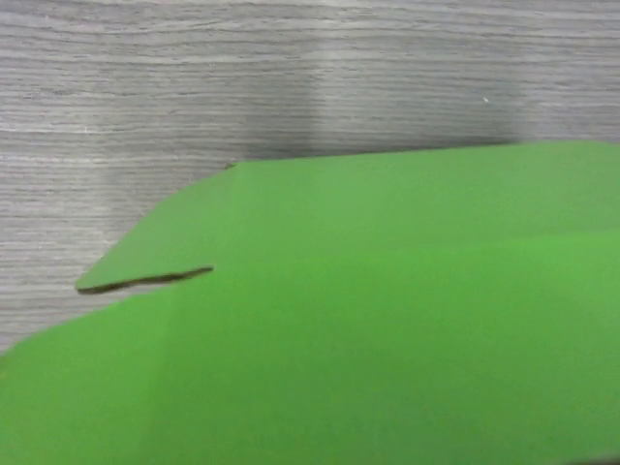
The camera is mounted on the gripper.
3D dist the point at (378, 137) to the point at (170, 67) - 8.4 centimeters
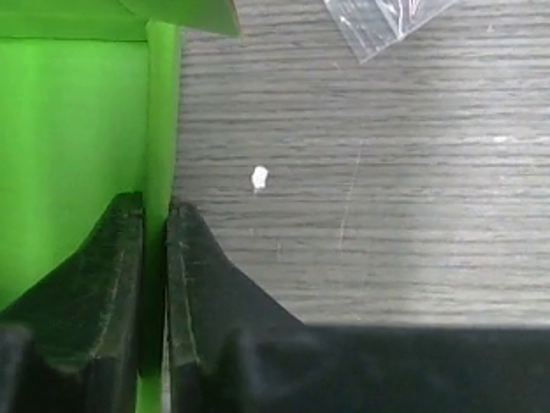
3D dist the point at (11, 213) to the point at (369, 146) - 8.6 centimeters
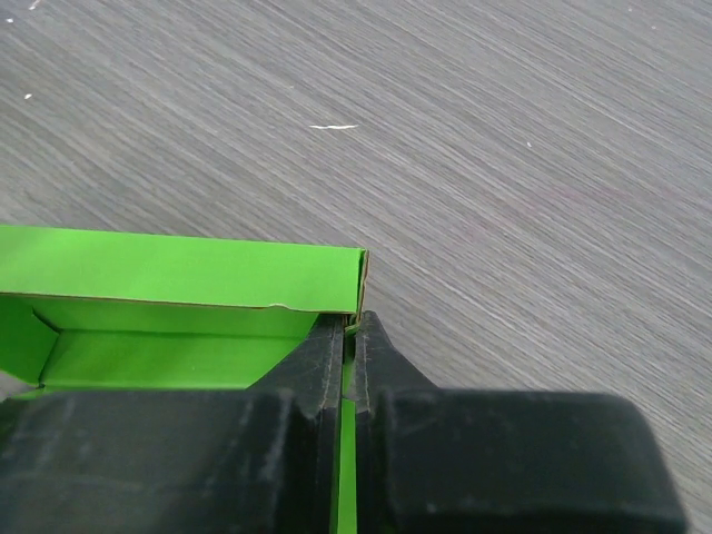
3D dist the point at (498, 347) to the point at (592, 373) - 4.6 centimeters
